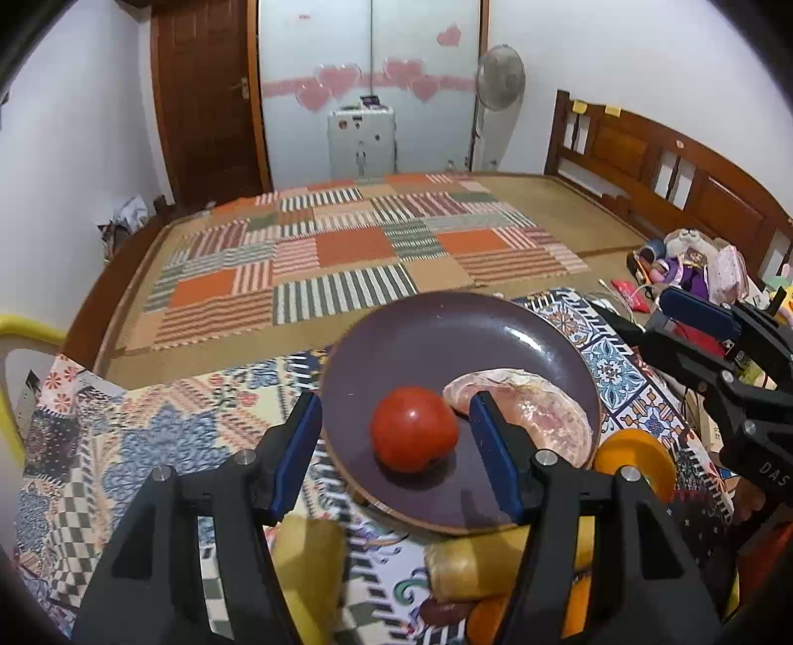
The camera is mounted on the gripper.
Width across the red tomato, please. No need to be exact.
46 millimetres
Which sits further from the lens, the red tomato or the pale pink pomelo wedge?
the pale pink pomelo wedge
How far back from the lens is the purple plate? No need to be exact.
251 millimetres
